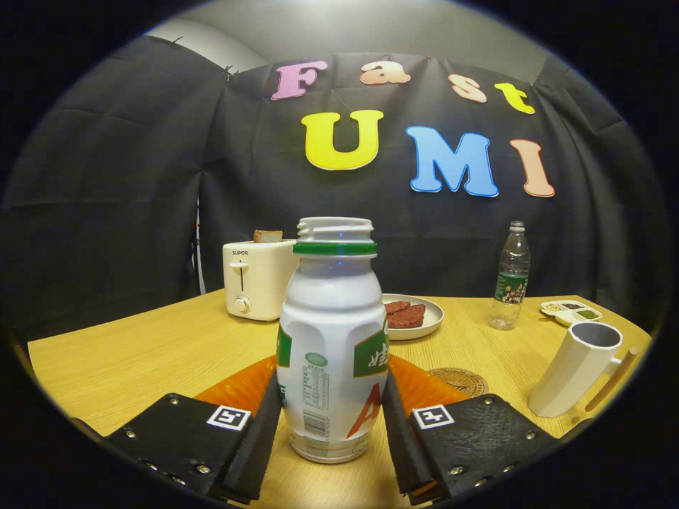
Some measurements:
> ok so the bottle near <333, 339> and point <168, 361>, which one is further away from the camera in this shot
Point <168, 361> is further away.
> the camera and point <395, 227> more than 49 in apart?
no
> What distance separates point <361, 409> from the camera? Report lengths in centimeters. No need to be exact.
9 cm, roughly.
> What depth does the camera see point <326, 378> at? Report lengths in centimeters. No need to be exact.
It's 9 cm away.
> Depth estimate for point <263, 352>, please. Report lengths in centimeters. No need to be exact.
Somewhere near 27 cm.
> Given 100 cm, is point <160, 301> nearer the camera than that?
yes
